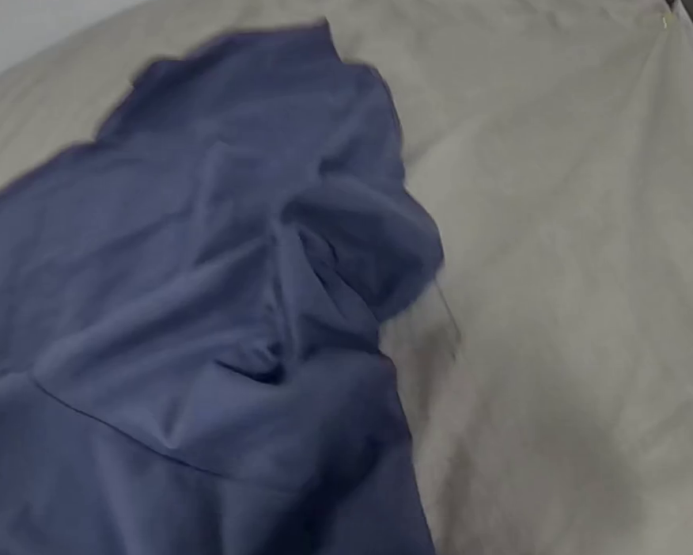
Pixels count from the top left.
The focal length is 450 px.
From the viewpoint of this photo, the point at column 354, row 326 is 18 cm away.
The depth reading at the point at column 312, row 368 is 18 cm.
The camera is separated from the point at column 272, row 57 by 33 cm.
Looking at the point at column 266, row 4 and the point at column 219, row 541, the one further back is the point at column 266, row 4.
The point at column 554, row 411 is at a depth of 16 cm.
